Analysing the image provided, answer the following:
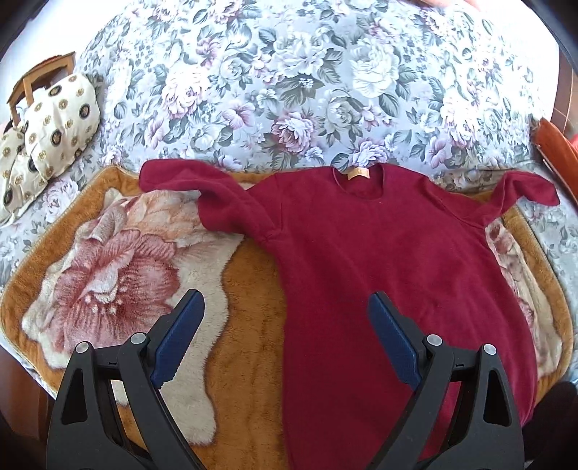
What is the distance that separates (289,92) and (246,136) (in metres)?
0.120

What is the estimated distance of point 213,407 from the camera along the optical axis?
0.151m

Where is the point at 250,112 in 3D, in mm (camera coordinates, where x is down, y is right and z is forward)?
(-233, -69, 373)

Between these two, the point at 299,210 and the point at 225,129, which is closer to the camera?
the point at 299,210

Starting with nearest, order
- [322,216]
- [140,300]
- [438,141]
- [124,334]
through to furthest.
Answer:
1. [124,334]
2. [140,300]
3. [322,216]
4. [438,141]

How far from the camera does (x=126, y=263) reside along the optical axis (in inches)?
9.80

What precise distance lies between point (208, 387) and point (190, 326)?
12.8 cm

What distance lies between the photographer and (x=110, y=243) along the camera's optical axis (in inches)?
11.20

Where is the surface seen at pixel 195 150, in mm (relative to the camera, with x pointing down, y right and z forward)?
(-177, -190, 410)

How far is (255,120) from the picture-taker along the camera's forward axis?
378 mm

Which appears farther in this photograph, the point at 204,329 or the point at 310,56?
the point at 310,56

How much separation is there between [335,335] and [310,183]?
266 millimetres

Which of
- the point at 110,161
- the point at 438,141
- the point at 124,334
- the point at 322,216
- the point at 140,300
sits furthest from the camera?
the point at 110,161

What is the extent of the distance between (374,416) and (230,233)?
0.917ft

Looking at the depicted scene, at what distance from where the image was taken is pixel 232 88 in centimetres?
35.9

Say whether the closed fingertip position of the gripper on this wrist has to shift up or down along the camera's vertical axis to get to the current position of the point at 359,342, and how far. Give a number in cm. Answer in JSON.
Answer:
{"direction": "down", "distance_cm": 6.3}

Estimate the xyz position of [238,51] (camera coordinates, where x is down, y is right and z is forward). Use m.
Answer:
(-0.373, -0.097, 0.326)

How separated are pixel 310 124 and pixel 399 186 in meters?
0.208

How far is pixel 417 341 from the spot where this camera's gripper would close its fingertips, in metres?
0.081

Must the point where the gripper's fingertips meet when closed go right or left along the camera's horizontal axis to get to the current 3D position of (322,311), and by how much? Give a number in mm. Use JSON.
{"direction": "right", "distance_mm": 35}

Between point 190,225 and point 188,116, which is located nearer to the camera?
point 190,225

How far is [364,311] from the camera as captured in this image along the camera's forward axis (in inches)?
7.86

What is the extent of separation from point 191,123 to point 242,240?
0.940 ft

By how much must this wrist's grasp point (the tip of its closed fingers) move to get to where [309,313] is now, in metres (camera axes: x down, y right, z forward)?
(0.040, 0.022, 0.072)

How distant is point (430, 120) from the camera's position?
0.345 metres

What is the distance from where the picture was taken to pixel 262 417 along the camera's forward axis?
0.147 metres

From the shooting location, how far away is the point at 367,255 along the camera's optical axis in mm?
261
